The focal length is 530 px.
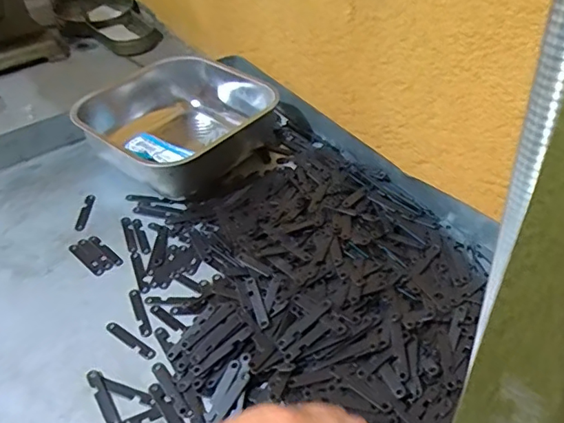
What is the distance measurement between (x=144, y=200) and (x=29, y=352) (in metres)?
0.18

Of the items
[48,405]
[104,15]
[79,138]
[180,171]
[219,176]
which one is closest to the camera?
[48,405]

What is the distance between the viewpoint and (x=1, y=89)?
2.26 meters

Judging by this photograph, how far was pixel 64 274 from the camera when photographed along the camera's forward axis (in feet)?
1.58

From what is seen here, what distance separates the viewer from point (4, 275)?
48.4 cm

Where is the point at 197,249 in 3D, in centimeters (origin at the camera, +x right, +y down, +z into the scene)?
(-7.7, 3.4, 49.0)

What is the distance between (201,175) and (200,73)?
0.18 metres

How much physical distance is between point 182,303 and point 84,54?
2.27 meters

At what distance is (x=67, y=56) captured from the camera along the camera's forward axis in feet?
7.80

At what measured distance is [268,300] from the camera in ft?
1.39

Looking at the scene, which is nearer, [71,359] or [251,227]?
[71,359]

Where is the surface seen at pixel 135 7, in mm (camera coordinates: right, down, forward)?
(-708, -980, 2612)

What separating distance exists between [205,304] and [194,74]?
0.32m

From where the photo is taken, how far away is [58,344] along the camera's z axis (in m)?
0.42

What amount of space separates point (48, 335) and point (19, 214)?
0.16m

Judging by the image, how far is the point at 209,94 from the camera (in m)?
0.66

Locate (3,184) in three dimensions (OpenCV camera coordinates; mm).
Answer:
(-292, -29, 576)

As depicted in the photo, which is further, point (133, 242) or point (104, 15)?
point (104, 15)

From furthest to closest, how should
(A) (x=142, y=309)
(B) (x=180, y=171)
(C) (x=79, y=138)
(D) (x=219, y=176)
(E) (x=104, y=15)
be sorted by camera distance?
(E) (x=104, y=15), (C) (x=79, y=138), (D) (x=219, y=176), (B) (x=180, y=171), (A) (x=142, y=309)

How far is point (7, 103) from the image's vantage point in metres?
2.27

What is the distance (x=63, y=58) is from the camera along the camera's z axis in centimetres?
233.5

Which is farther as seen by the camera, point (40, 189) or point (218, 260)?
point (40, 189)
